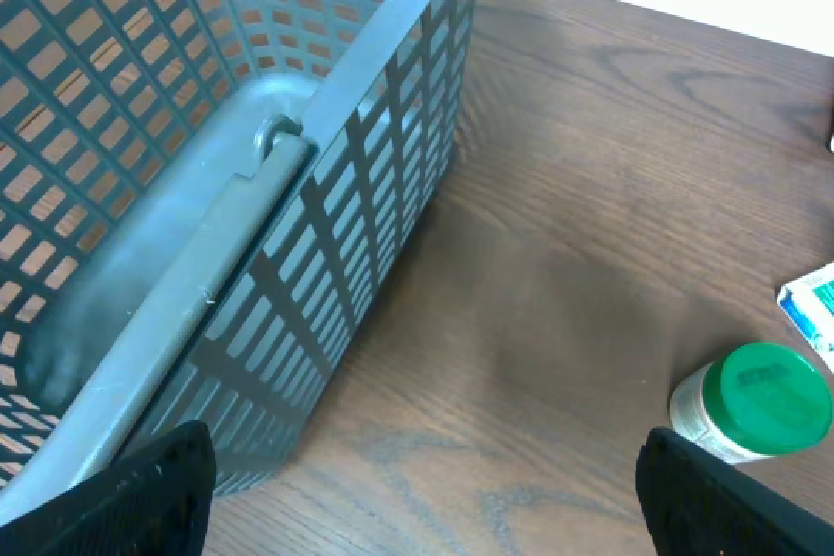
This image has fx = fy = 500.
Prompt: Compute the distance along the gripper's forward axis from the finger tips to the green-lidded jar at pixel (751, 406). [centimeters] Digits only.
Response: 16.3

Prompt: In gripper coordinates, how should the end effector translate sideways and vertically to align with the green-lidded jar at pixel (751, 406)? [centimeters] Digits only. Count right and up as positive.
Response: (+19.4, -12.7)

